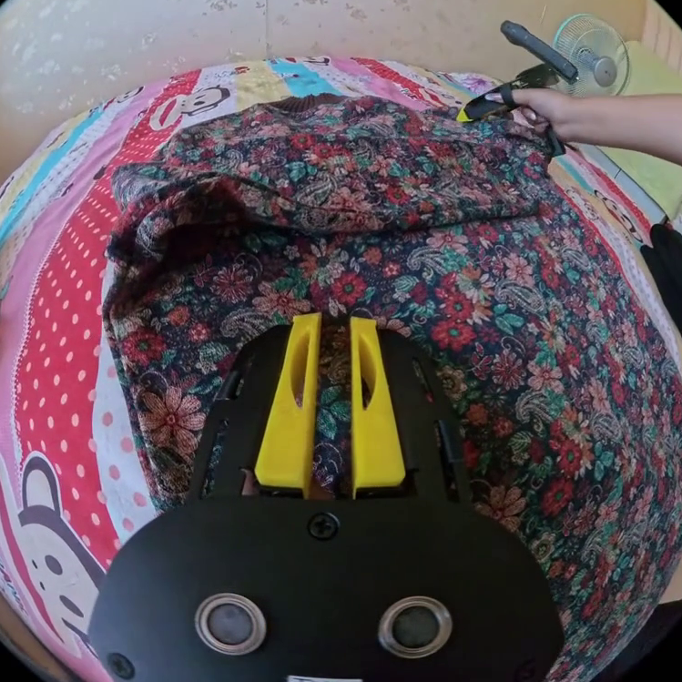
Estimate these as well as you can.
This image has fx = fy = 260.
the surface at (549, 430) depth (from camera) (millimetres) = 139
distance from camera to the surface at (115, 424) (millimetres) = 119
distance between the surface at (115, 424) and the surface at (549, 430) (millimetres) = 288
